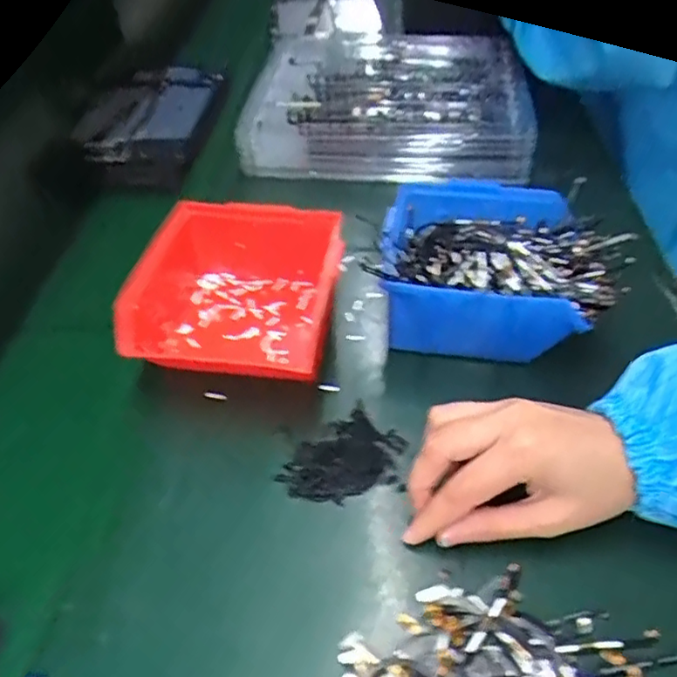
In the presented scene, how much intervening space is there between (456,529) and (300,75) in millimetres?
540

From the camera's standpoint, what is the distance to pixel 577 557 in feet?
1.029

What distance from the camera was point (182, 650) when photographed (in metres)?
0.304

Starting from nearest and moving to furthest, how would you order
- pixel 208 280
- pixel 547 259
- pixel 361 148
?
1. pixel 547 259
2. pixel 208 280
3. pixel 361 148

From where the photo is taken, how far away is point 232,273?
0.487m

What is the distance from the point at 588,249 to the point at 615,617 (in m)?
0.236

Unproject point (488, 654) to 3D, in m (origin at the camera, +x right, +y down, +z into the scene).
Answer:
(0.069, 0.146, 0.282)

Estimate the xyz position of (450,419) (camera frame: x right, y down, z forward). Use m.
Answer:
(0.058, 0.042, 0.320)

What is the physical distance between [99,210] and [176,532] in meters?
0.374

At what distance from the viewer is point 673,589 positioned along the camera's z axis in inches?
12.04

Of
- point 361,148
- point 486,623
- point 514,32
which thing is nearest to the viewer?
point 486,623

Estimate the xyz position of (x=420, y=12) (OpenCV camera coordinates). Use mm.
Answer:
(114, -449, 846)

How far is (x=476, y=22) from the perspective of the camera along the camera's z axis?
737mm

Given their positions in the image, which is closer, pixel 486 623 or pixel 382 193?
pixel 486 623

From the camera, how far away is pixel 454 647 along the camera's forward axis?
285mm

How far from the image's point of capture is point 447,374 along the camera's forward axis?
1.407 ft

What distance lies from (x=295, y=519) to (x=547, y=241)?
0.257 metres

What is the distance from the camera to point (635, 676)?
0.276 metres

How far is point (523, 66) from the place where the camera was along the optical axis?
0.662m

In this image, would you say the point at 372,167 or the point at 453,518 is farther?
the point at 372,167

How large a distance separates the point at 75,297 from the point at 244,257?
0.172 meters

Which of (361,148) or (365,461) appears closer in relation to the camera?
(365,461)

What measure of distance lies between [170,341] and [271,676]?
0.231 metres
